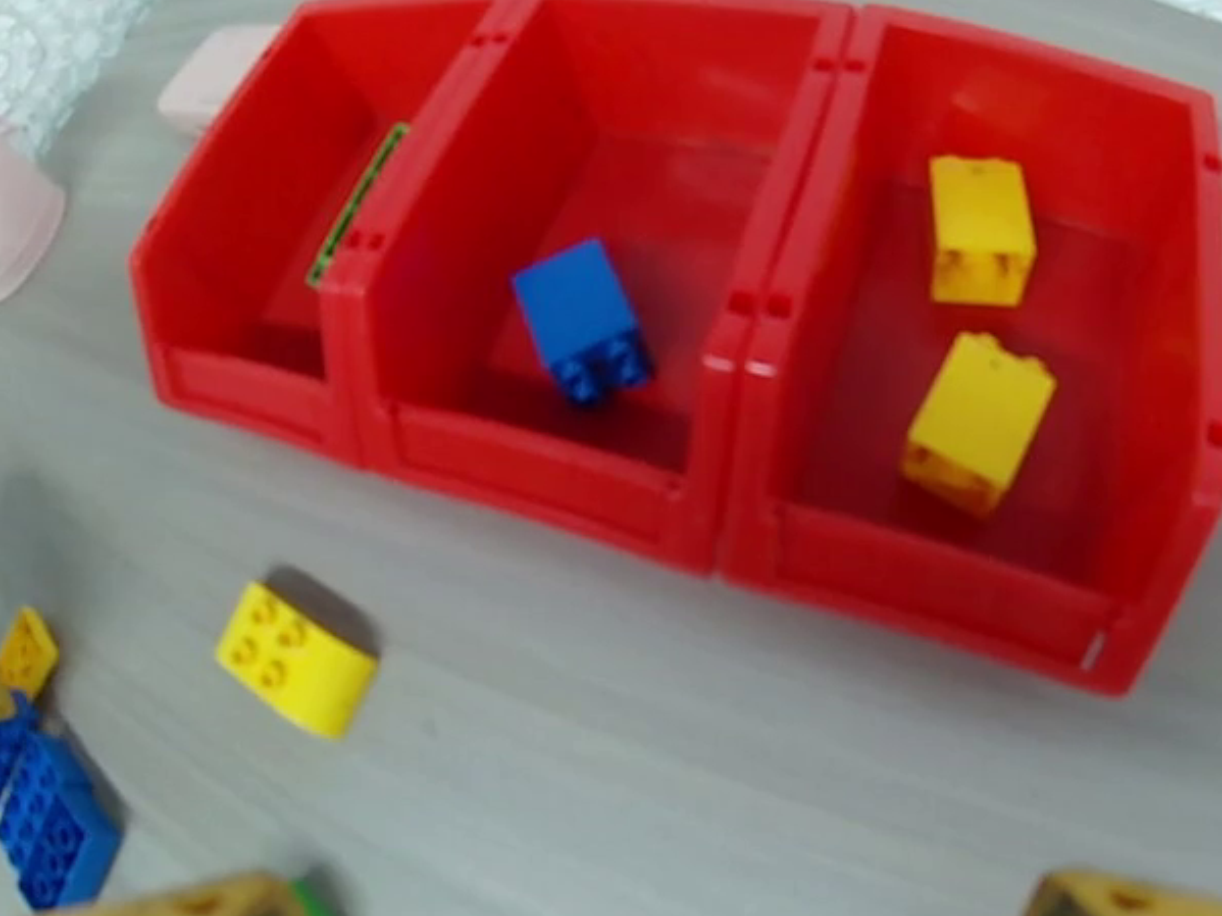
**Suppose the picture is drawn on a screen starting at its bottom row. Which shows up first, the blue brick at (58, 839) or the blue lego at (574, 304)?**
the blue brick

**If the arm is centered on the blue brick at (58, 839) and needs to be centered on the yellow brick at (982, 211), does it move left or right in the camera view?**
right

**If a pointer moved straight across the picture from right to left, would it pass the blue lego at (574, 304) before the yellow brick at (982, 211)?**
no

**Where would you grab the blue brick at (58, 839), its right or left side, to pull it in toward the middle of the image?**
right

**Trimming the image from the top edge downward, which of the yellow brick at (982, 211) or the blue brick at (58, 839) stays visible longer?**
the blue brick

